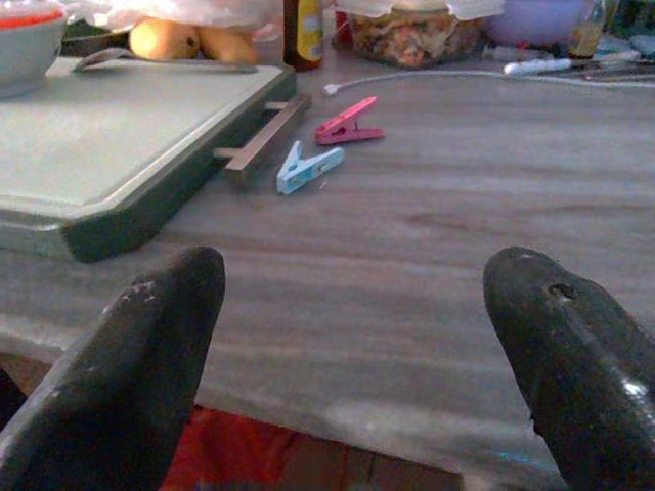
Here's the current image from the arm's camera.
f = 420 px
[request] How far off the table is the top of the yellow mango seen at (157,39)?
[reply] 2 inches
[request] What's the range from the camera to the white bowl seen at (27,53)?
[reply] 12 inches
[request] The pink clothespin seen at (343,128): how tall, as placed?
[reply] 1 inch
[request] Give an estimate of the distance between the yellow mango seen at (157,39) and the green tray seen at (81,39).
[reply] 3 inches
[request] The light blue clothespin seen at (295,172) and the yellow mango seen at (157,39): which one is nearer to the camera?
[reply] the light blue clothespin
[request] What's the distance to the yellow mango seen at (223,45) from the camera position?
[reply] 16 inches
